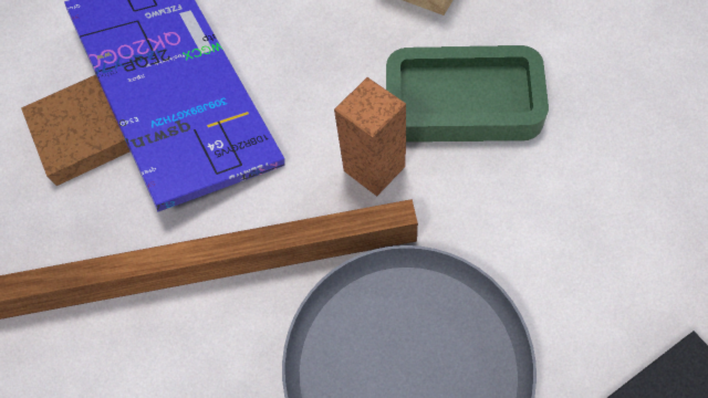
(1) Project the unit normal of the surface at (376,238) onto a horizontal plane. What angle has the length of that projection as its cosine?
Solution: 0 deg
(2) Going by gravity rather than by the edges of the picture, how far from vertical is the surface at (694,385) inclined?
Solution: 90 deg
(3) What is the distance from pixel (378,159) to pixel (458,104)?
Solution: 2.8 in
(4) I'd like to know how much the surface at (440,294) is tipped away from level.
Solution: 0 deg
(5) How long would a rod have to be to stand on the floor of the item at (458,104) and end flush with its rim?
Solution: 0.3 in
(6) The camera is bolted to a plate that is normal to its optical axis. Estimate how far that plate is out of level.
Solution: 26 deg
